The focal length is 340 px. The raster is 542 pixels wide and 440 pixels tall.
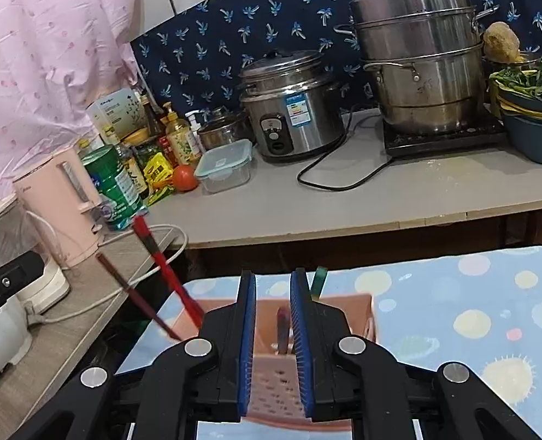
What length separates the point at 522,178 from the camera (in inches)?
19.27

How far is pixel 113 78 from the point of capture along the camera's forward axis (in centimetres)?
105.1

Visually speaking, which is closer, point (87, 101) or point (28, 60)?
point (28, 60)

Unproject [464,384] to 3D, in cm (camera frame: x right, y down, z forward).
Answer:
(4.4, 3.9, 6.2)

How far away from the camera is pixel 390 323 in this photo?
39.8 cm

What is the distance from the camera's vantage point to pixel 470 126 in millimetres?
617

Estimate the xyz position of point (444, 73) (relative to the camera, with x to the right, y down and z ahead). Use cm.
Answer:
(33.9, -27.9, 55.2)

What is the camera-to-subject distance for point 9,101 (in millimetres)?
645

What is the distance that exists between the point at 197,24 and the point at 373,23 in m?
0.667

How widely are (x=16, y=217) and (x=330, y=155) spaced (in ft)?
2.460

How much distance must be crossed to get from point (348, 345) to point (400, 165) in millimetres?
671

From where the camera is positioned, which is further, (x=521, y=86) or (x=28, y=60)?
(x=28, y=60)

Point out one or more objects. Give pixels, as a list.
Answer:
- holder (346, 307)

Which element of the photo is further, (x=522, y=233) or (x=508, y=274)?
(x=522, y=233)

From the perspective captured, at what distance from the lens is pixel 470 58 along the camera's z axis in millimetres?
540

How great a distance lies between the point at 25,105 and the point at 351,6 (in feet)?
2.842

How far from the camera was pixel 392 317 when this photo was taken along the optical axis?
1.331ft

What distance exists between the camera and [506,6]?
24.92 inches
